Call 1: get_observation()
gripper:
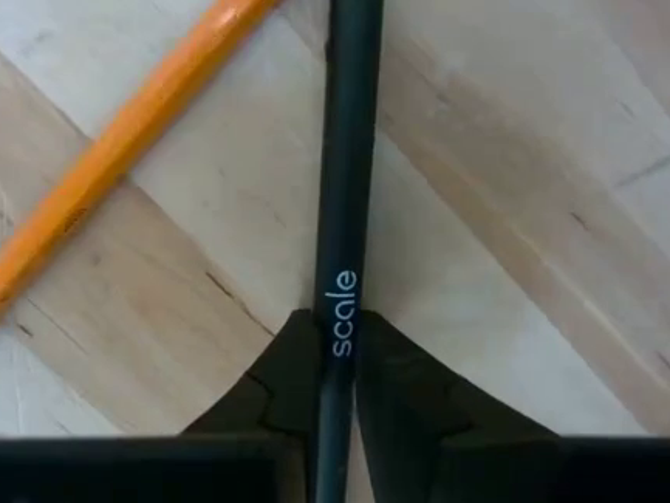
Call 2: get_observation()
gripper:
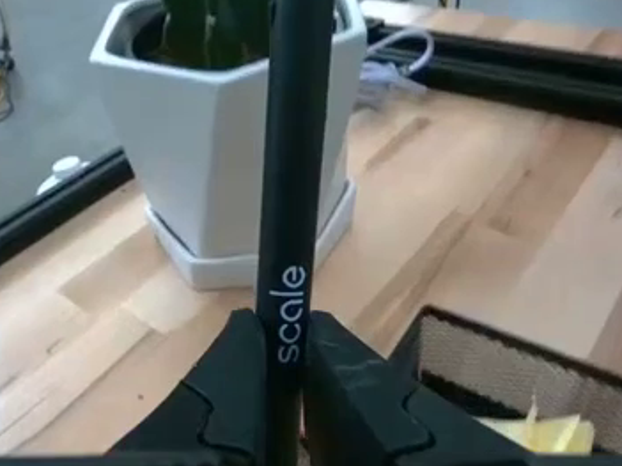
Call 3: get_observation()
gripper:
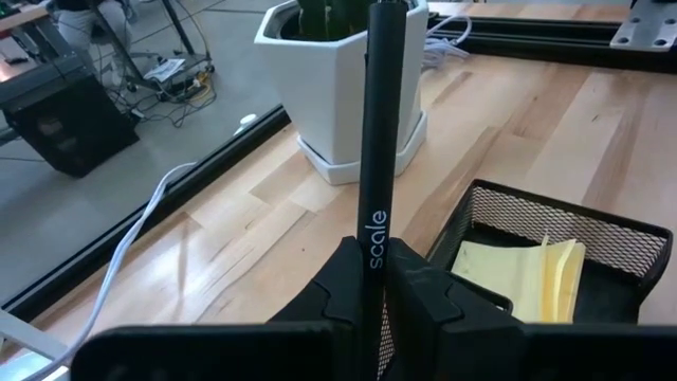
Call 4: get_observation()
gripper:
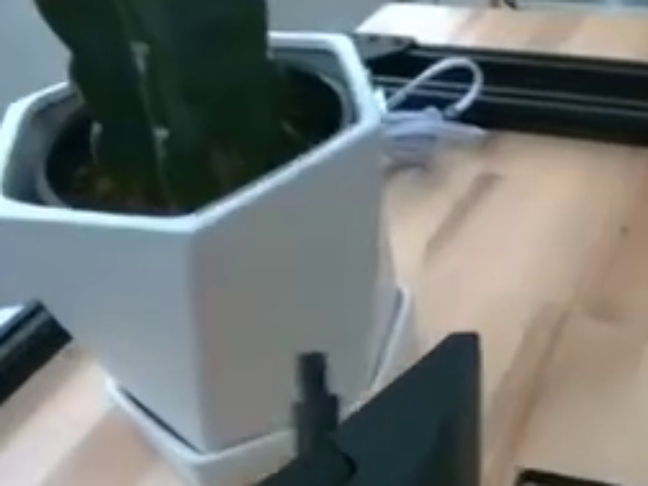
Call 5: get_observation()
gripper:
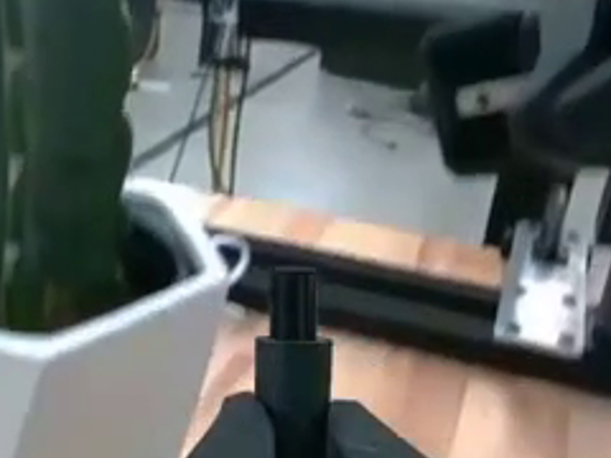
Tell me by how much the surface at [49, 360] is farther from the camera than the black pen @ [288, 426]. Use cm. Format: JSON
{"value_cm": 11.9}

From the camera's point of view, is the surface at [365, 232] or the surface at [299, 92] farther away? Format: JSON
{"value": "surface at [299, 92]"}

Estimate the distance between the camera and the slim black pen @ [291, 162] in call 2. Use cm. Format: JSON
{"value_cm": 9.4}

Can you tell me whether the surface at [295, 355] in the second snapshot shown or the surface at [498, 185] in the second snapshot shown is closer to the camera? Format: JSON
{"value": "surface at [295, 355] in the second snapshot shown"}

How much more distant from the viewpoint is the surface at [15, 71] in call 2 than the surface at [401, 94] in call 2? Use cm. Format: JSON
{"value_cm": 234.2}

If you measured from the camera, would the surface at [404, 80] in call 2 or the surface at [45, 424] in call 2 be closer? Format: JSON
{"value": "surface at [45, 424] in call 2"}

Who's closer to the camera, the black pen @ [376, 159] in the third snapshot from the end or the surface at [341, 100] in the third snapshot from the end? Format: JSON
{"value": "black pen @ [376, 159] in the third snapshot from the end"}

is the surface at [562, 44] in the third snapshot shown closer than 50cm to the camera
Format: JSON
{"value": true}

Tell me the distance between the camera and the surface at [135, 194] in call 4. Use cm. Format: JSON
{"value_cm": 30.1}

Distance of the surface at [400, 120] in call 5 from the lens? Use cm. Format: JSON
{"value_cm": 405.4}

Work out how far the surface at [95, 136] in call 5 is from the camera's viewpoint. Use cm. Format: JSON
{"value_cm": 25.4}

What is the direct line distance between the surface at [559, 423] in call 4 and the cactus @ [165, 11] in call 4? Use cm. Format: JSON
{"value_cm": 21.1}

